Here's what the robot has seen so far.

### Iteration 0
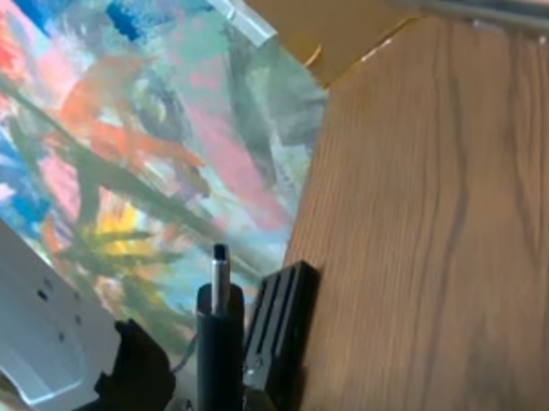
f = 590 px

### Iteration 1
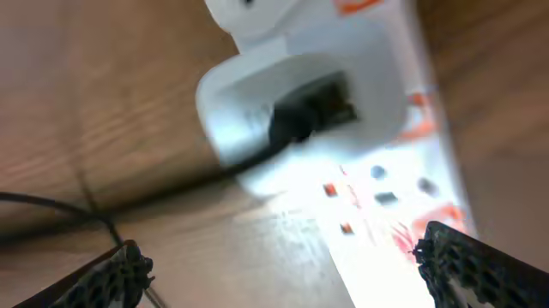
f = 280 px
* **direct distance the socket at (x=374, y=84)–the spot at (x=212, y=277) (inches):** 7.2
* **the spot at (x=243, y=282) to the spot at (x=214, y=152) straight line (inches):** 4.0
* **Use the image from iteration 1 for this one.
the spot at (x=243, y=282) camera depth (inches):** 7.8
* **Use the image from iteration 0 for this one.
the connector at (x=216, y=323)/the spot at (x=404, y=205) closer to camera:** connector at (x=216, y=323)
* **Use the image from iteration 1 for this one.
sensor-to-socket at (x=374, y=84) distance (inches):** 3.1
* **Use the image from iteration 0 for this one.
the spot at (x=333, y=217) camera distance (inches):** 23.8
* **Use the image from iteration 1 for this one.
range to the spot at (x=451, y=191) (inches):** 4.7
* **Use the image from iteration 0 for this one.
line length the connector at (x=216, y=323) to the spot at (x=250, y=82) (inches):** 32.7
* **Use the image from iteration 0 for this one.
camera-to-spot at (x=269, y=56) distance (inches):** 33.7
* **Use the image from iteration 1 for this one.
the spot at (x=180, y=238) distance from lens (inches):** 7.8
